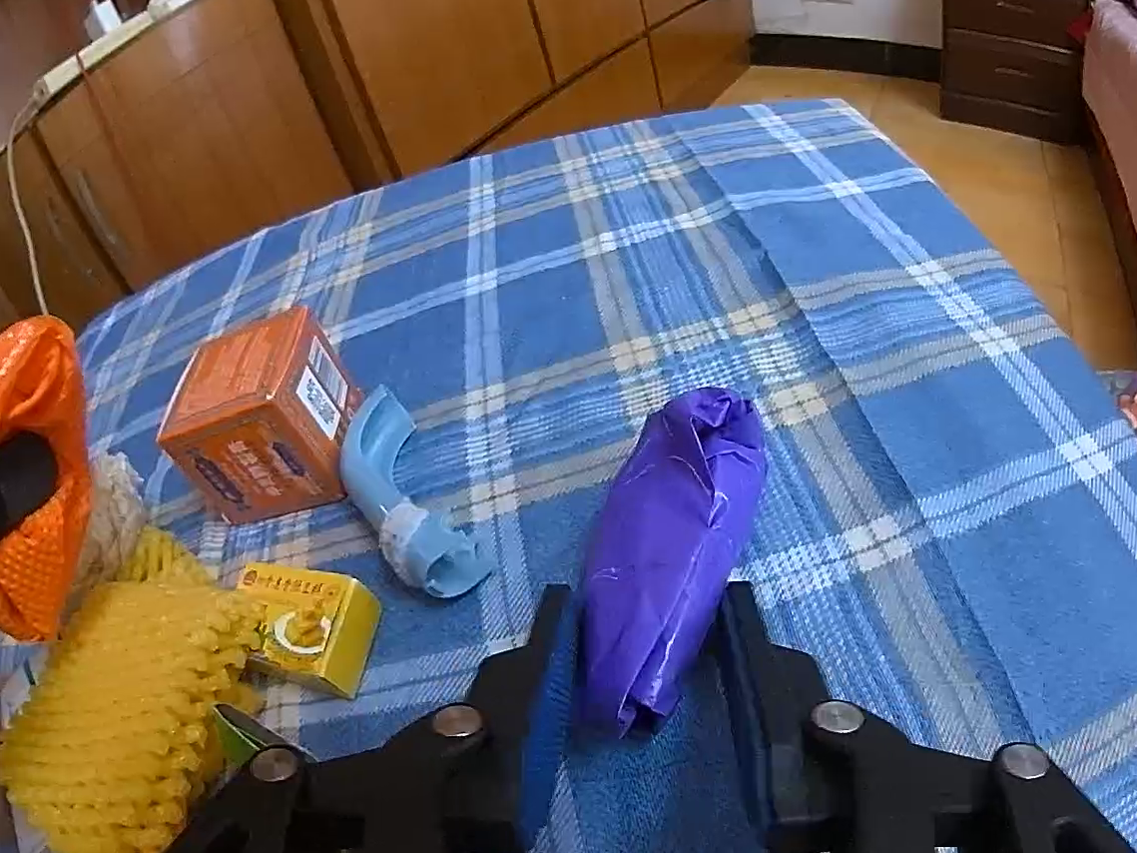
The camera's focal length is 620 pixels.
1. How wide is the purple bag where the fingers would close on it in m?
0.03 m
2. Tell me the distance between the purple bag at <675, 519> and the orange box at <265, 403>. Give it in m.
0.11 m
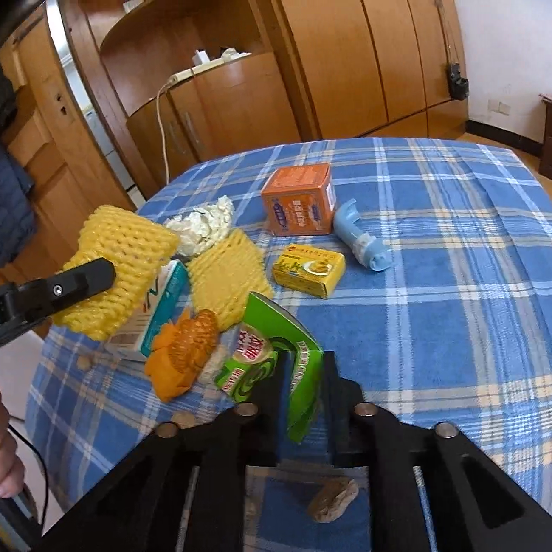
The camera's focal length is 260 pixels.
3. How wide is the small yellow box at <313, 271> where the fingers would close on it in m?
0.03 m
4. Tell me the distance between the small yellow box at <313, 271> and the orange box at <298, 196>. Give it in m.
0.06 m
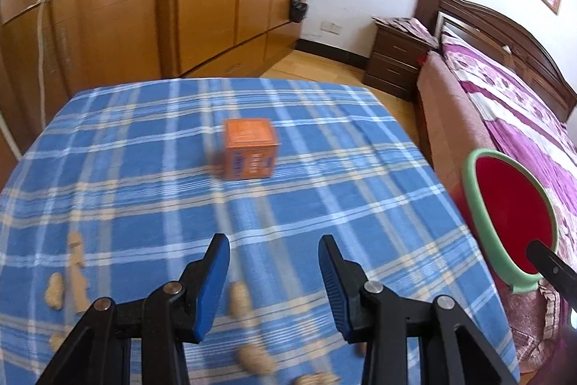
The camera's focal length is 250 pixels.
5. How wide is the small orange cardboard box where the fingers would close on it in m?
0.05 m
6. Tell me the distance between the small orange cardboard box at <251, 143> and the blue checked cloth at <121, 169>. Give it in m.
0.15 m
